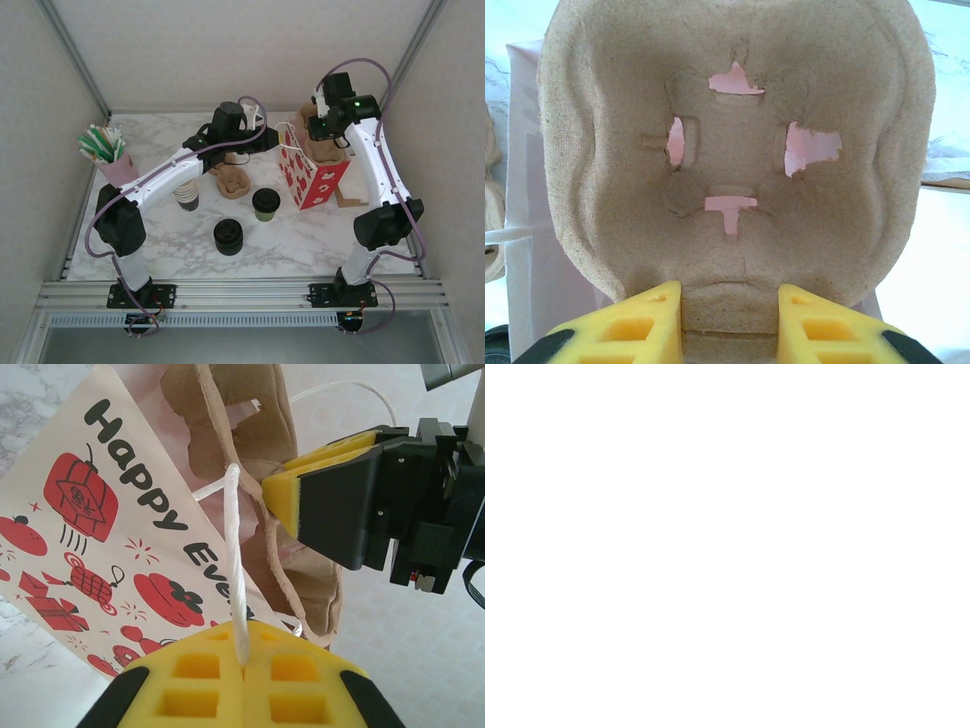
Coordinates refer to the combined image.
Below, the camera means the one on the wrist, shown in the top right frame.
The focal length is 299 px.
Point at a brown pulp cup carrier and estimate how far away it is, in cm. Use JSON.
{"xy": [735, 152], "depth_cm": 12.0}
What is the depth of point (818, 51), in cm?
9.0
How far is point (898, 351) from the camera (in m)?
0.056
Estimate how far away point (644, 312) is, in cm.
7.2
